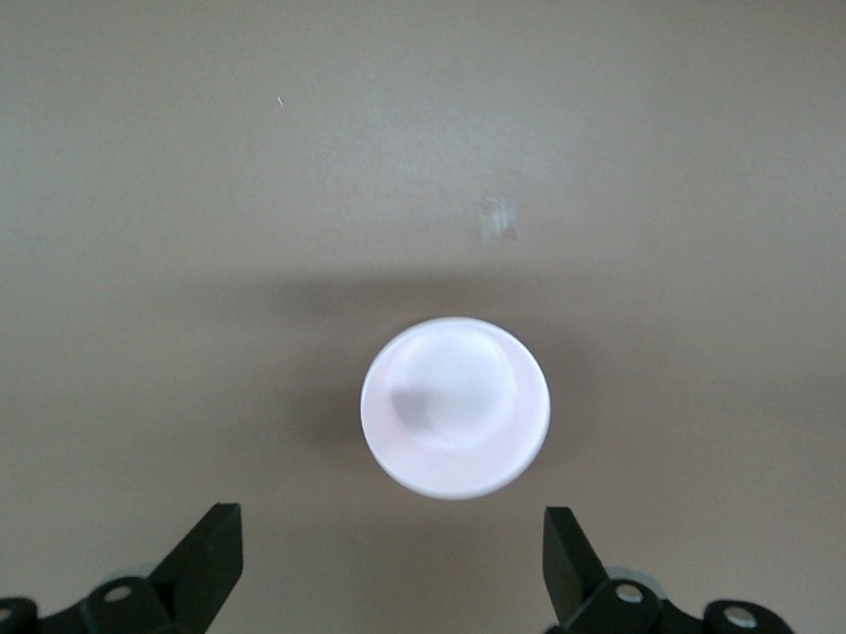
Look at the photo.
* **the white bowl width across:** 4.8in
